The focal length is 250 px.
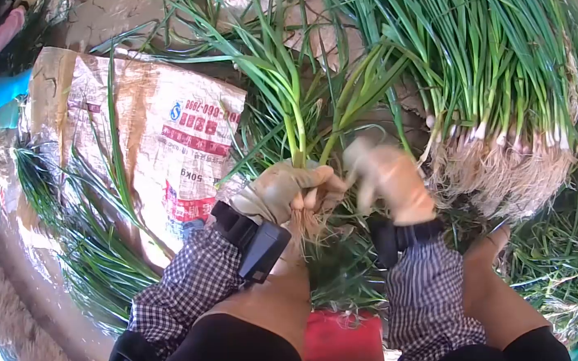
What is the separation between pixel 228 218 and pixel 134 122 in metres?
0.383

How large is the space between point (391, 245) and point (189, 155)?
0.365m

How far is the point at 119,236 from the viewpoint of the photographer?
53.9 cm

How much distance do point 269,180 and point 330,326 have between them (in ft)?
1.320

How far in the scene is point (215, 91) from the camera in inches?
16.23

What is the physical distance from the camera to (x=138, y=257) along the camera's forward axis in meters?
0.542

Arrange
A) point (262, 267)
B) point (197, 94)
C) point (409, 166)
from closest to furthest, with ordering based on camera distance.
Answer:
point (262, 267), point (409, 166), point (197, 94)

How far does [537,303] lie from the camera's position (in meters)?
0.390

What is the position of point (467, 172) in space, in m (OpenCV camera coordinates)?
(0.309, -0.019, 0.360)

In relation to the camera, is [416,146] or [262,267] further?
[416,146]

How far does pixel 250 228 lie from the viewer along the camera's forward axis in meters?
0.282

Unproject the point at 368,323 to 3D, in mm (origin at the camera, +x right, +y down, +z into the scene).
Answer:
(168, 322, 481)

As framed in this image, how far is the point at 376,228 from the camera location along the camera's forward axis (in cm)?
30.6

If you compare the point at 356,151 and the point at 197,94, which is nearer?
the point at 356,151

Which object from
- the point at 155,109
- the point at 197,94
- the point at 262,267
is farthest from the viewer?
the point at 155,109

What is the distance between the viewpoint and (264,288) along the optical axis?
1.085ft

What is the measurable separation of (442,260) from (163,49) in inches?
25.95

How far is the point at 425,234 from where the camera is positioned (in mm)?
276

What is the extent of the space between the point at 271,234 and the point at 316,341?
36.8 cm

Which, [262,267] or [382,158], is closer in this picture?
[262,267]

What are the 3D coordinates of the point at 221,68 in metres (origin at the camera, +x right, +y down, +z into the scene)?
(-0.142, -0.223, 0.459)

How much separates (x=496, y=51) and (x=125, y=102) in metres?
0.750

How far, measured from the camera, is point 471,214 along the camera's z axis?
412 mm
